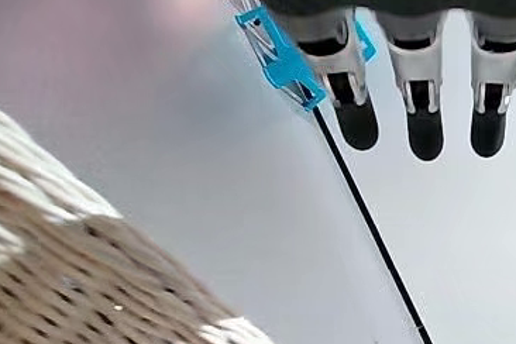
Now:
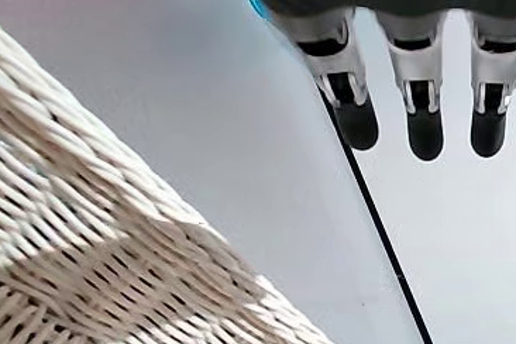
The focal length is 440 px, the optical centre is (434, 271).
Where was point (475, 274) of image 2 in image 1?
[496, 319]
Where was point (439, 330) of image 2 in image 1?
out of view
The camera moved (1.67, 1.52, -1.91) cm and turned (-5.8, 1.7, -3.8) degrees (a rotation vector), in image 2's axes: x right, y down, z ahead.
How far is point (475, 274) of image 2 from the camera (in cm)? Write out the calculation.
Same point in image 1: (496, 319)
Lens distortion: small
Corrected for the turn = (496, 319) rotated by (5.8, -1.7, 3.8) degrees = (481, 278)
Parallax in x = 481 - 475 = 6 px, too small to triangulate
Depth by eye ≈ 151.8 cm
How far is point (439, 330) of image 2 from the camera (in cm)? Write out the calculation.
Same point in image 1: out of view, so can't triangulate
Depth by eye ≈ 155.8 cm
